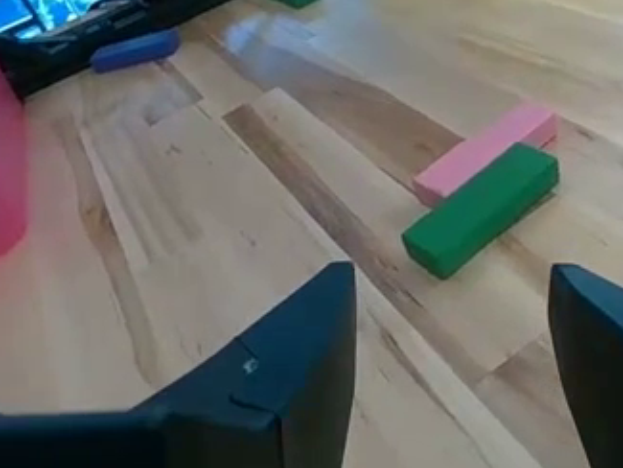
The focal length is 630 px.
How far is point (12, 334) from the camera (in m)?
0.30
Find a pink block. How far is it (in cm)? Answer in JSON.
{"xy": [526, 125], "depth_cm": 30.0}
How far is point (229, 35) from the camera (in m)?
0.54
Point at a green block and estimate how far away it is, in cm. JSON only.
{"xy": [501, 192], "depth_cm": 26.6}
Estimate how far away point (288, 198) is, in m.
0.33
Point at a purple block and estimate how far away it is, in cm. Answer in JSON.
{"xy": [152, 46], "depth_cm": 53.3}
